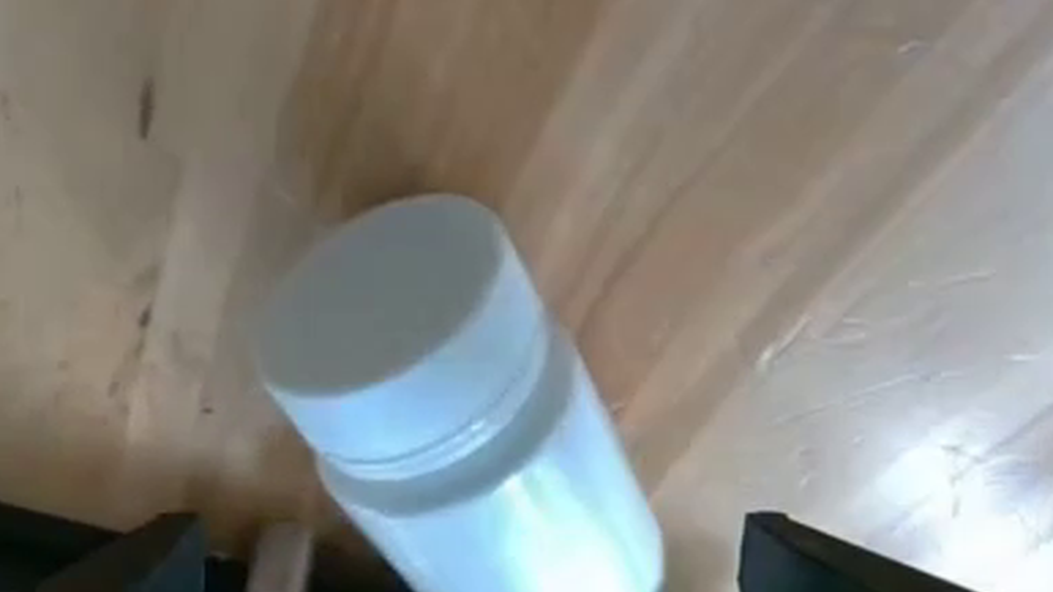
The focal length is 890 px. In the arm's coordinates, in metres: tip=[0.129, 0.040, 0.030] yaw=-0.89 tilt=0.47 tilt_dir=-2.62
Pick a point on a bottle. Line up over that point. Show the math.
Bottle: pixel (451, 435)
Where the gripper would land: (489, 503)
Offset right in the picture ≈ -0.005 m
Offset up in the picture ≈ 0.011 m
Picture right, in the arm's axes = (cos(yaw), sin(yaw)) = (cos(-0.89), sin(-0.89)) = (0.629, -0.777)
Picture up, in the arm's axes = (-sin(yaw), cos(yaw)) = (0.777, 0.629)
Move = offset right * picture right + offset up * picture up = -0.005 * (0.629, -0.777) + 0.011 * (0.777, 0.629) = (0.005, 0.011) m
Target = tip + move = (0.129, 0.040) + (0.005, 0.011) = (0.134, 0.051) m
Distance to move = sqrt(0.005^2 + 0.011^2) = 0.012 m
Lined up to begin with (within 0.02 m)? 0.012 < 0.02, so yes
